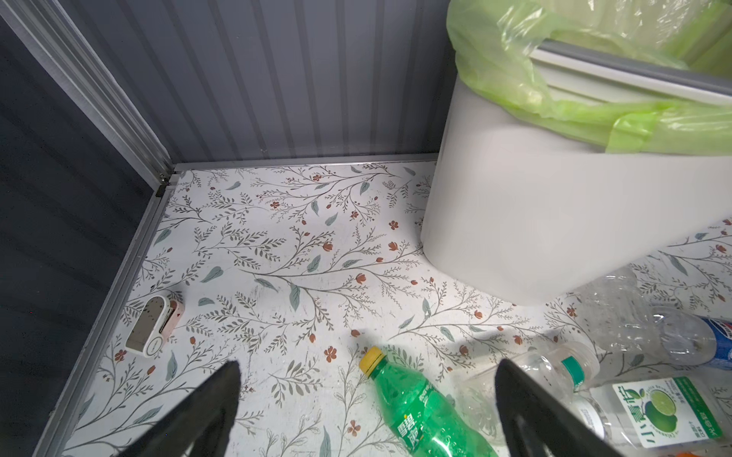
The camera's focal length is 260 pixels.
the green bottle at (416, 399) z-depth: 10 in
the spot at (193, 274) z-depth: 15 in
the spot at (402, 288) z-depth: 15 in
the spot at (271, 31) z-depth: 15 in
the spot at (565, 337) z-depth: 14 in
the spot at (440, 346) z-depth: 13 in
